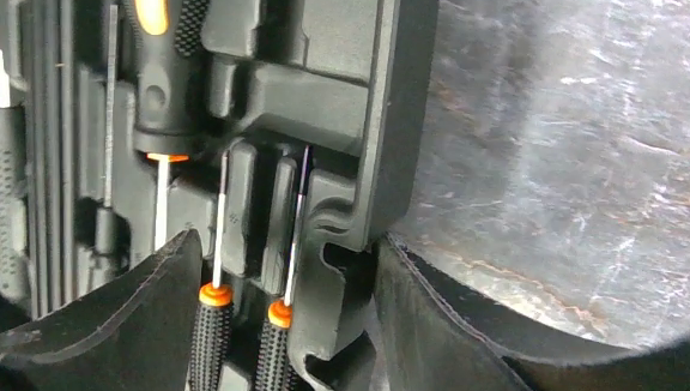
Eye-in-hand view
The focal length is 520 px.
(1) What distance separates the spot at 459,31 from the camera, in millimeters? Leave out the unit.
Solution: 153
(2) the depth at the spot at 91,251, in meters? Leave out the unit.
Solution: 0.201
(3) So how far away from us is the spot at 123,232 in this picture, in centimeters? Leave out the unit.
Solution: 19.4
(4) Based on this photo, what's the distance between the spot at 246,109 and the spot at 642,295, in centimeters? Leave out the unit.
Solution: 12.2
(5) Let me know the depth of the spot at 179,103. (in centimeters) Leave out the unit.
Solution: 15.1
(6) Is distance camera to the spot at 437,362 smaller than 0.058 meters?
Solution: No
